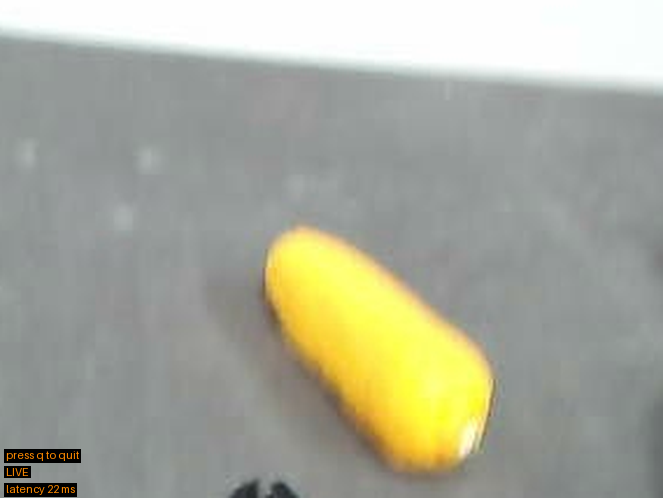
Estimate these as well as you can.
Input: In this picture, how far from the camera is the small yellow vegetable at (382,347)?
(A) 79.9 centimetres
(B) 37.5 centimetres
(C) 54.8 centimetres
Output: B
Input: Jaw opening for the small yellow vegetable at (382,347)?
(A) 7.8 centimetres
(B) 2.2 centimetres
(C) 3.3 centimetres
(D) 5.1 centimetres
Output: D
